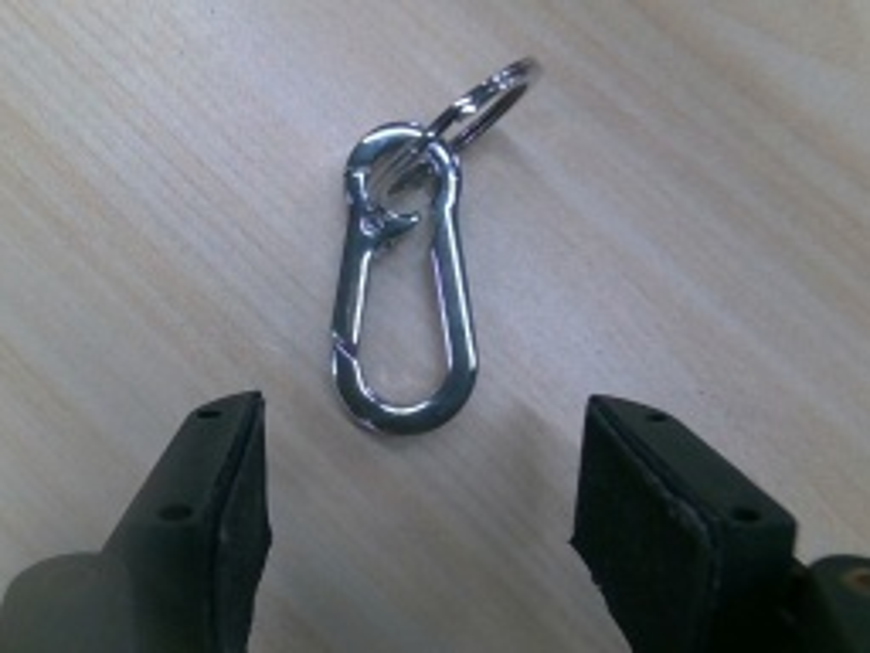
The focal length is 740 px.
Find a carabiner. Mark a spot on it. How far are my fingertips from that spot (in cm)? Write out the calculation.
Where the fingertips would meet: at (417, 450), depth ≈ 11.2 cm
Carabiner: at (378, 226), depth ≈ 12.0 cm
Forward = object depth - fingertip depth = 12.0 - 11.2 = 0.8 cm
Right of the fingertips ≈ -0.6 cm
Down from the fingertips ≈ -3.6 cm
Straight-line distance = √(forward² + right² + down²) = √(0.8² + (-0.6)² + (-3.6)²) = 3.7 cm
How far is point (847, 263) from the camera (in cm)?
12.3
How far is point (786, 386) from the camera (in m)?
0.123
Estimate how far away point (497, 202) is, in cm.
12.2
